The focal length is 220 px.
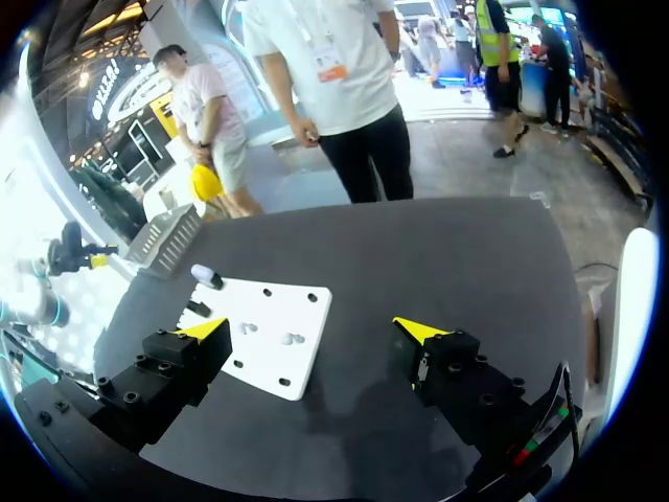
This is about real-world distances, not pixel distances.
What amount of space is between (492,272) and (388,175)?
688 mm

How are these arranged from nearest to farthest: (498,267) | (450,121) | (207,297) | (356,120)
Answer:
(498,267) < (207,297) < (356,120) < (450,121)

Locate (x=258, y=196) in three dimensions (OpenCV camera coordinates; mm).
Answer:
(-562, -441, 1898)

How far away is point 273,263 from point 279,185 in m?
1.78

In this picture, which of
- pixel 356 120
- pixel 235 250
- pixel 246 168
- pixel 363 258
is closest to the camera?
pixel 363 258

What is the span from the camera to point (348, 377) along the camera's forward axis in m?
0.22

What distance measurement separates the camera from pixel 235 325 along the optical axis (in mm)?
318

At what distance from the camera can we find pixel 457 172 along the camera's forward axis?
4.416 ft

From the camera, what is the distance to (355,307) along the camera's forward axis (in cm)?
27.7

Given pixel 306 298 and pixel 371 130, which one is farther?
pixel 371 130

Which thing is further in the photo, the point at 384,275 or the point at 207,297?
the point at 207,297

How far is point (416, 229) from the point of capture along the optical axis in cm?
32.0

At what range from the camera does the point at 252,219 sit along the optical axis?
20.18 inches

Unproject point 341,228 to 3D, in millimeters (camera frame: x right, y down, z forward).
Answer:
(34, -29, 382)

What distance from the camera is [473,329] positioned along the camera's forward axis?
0.20 m

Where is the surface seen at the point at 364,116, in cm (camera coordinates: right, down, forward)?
(14.0, -42.2, 63.0)

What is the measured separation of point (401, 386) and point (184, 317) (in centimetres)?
40.4

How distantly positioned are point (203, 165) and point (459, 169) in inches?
68.32

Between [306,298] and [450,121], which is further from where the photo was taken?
[450,121]

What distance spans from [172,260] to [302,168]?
5.917 ft

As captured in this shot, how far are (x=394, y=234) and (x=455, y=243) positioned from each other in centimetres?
9.6

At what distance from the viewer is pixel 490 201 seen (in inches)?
11.49

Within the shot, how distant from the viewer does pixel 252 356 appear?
0.27 m
